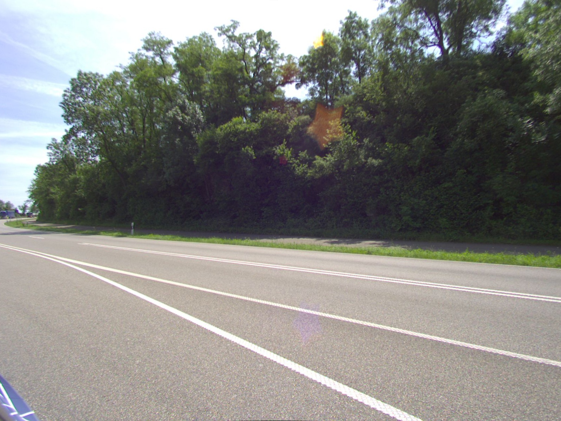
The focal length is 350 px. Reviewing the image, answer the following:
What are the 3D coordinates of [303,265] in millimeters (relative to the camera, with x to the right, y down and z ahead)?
(643, 1516, 10012)

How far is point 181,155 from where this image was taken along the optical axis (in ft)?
99.4

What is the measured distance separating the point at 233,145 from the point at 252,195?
3981mm

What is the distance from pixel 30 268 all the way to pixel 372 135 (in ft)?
65.2

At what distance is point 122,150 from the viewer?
4818cm

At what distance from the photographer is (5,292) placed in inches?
275

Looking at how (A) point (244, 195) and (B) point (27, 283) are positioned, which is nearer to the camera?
(B) point (27, 283)

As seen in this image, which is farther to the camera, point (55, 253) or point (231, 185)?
point (231, 185)

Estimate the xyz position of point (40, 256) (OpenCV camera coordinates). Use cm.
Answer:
(-922, 173, 1329)

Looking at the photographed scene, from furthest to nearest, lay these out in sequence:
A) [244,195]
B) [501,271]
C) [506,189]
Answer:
[244,195] → [506,189] → [501,271]

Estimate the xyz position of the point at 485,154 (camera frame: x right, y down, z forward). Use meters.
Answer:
(10.11, -2.67, 17.36)

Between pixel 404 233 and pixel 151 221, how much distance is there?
28.1 meters

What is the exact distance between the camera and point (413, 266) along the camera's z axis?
9292mm

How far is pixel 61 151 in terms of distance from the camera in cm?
6323

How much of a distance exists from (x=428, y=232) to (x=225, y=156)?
54.3 feet

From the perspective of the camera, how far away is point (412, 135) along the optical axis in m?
22.0

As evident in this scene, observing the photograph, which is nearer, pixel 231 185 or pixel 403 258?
pixel 403 258

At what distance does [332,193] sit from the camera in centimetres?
2295

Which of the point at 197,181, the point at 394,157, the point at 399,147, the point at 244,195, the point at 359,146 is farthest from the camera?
the point at 197,181

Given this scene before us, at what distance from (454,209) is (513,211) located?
8.33 feet

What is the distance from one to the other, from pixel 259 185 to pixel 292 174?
390cm

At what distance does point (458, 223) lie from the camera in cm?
1784

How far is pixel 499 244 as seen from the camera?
15637mm
